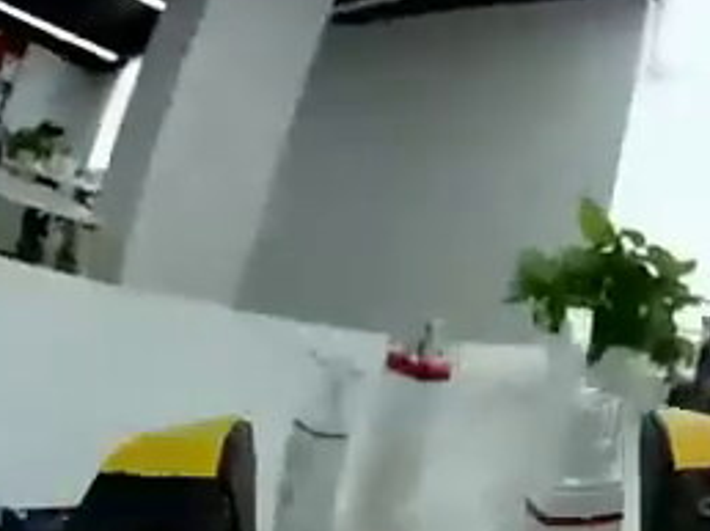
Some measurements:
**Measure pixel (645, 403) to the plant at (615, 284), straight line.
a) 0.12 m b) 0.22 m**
b)

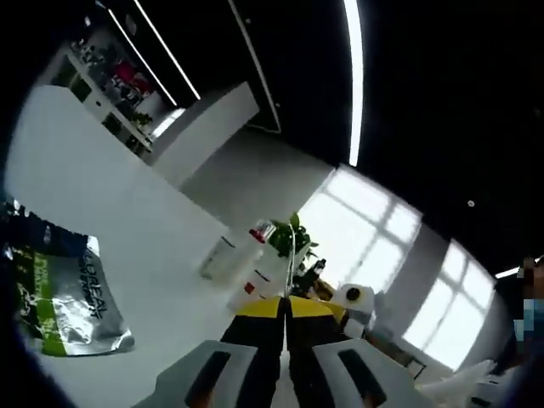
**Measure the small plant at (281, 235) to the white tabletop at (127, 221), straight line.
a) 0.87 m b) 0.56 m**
a)

